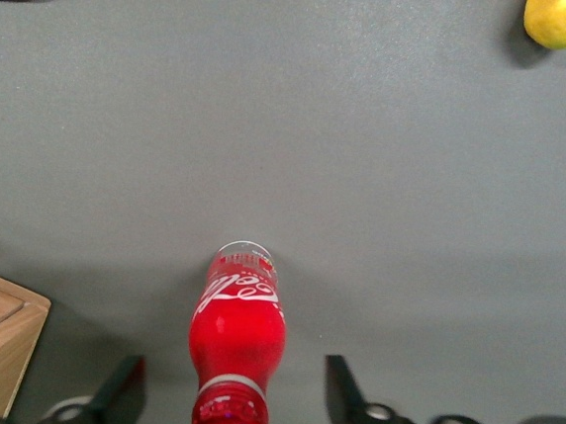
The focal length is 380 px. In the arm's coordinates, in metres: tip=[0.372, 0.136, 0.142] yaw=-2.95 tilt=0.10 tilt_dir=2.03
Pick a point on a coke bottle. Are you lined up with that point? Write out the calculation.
Coke bottle: pixel (236, 341)
Going straight down, the gripper lands at: (230, 368)
Gap right in the picture ≈ 0.002 m
Gap up in the picture ≈ 0.002 m
Picture right, in the arm's axes = (cos(yaw), sin(yaw)) = (cos(-2.95), sin(-2.95)) = (-0.982, -0.190)
Picture up, in the arm's axes = (-sin(yaw), cos(yaw)) = (0.190, -0.982)
Move = gap right × picture right + gap up × picture up = 0.002 × (-0.982, -0.190) + 0.002 × (0.190, -0.982) = (-0.002, -0.002) m
Goal = tip + move = (0.372, 0.136) + (-0.002, -0.002) = (0.370, 0.134) m
Length of the move = √((-0.002)² + (-0.002)²) = 0.003 m
Lined up (within 0.02 m)? 0.003 < 0.02, so yes
